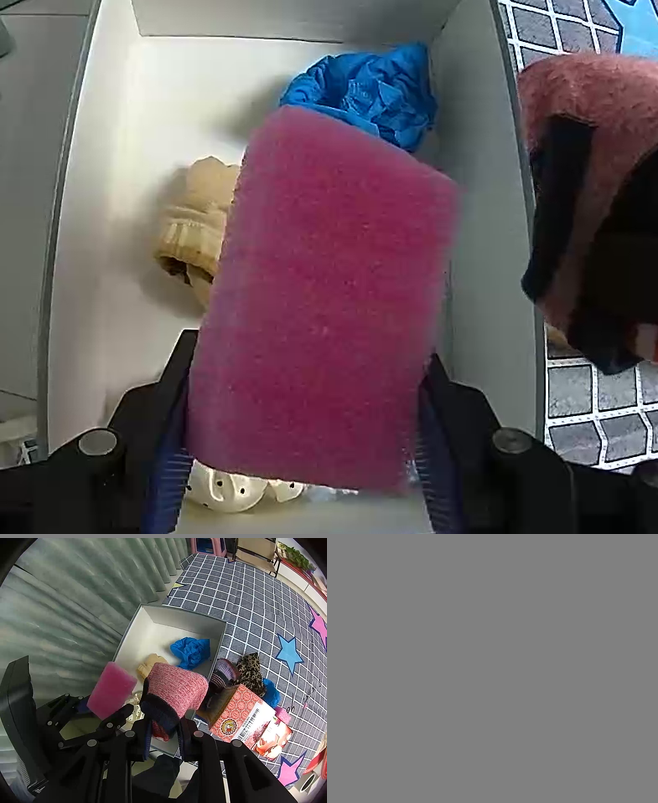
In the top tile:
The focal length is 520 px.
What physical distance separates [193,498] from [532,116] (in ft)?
0.67

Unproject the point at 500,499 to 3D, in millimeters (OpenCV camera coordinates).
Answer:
(27, 37, 73)

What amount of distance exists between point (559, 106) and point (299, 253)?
0.06 metres

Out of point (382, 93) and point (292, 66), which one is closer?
point (382, 93)

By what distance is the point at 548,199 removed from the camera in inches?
4.09

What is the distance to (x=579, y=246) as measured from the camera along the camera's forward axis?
104 millimetres

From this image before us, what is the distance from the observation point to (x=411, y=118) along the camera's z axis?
27.0 centimetres

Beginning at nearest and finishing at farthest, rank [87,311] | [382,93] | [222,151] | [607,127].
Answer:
[607,127] → [87,311] → [382,93] → [222,151]

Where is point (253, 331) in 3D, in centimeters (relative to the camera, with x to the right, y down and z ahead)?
(-1.3, 1.1, 8.7)

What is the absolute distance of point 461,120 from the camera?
28.4 centimetres

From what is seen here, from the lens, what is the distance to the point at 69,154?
188 mm

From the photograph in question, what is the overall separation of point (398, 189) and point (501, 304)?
158 mm

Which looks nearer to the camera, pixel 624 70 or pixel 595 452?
pixel 624 70

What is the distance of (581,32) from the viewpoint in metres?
0.36

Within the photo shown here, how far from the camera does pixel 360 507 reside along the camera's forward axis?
229mm

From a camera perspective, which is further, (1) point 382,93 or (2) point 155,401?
(1) point 382,93

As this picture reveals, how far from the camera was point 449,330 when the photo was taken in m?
0.30

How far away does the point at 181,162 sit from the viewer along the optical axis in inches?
11.34

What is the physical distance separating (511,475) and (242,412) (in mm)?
45

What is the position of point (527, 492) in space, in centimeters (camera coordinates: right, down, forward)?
(3.0, 3.4, 6.8)

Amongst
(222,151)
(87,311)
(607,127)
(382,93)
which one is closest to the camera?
(607,127)

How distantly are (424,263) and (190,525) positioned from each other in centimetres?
16.4

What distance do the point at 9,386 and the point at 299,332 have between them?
876 mm
